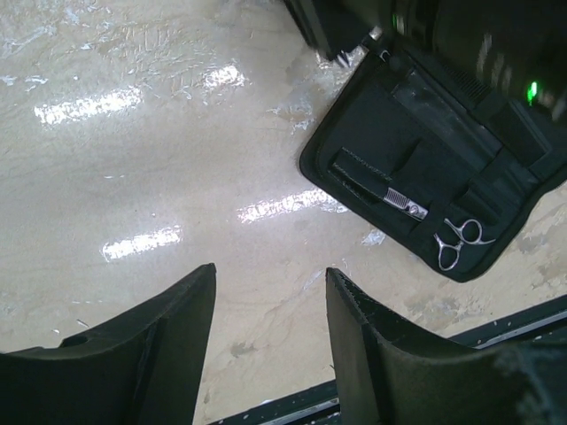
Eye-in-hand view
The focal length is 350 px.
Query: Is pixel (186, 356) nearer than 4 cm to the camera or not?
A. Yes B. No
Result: B.
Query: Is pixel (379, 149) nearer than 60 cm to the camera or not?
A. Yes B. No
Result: A.
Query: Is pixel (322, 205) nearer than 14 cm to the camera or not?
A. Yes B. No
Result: B.
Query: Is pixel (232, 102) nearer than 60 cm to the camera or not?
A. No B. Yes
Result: B.
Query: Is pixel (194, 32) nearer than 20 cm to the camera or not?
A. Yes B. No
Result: B.
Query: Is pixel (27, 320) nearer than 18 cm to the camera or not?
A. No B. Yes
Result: A.
